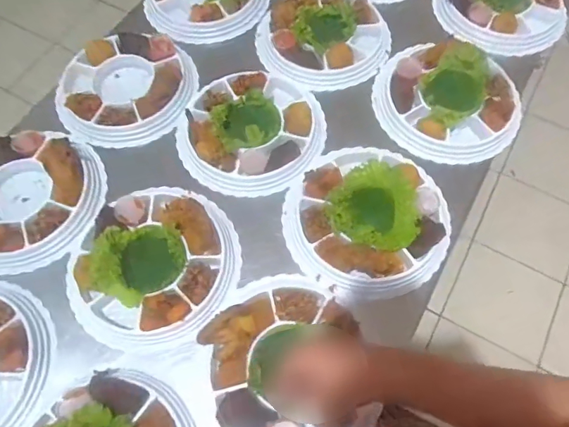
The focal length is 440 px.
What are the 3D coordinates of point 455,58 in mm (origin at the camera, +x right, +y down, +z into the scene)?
(274, -247, 707)

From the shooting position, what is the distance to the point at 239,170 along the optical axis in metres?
0.644

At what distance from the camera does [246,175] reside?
0.648m

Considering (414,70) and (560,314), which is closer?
(414,70)

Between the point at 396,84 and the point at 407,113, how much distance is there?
6.6 cm

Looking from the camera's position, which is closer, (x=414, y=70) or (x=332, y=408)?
(x=332, y=408)

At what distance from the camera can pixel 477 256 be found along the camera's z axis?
57.57 inches

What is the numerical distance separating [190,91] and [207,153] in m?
0.142

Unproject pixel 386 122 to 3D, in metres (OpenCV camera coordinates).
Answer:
(0.160, -0.142, 0.689)

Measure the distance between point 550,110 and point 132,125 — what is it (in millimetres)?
1748

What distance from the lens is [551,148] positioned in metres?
1.589

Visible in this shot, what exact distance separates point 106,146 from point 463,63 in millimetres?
575

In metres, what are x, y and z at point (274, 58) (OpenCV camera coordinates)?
(-0.016, -0.260, 0.740)

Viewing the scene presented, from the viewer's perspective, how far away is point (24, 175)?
0.661m

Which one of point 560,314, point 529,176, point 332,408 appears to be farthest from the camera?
point 529,176

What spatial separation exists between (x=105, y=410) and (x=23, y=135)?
1.358 feet

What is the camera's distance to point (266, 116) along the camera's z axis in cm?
68.1

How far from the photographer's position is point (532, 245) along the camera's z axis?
4.907 feet

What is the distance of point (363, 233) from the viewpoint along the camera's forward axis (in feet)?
1.920

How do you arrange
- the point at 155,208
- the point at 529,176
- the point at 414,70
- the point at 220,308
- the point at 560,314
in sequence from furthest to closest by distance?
the point at 529,176
the point at 560,314
the point at 414,70
the point at 155,208
the point at 220,308

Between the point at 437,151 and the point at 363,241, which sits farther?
the point at 437,151

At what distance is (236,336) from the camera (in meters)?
0.536

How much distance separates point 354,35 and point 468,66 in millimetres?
194
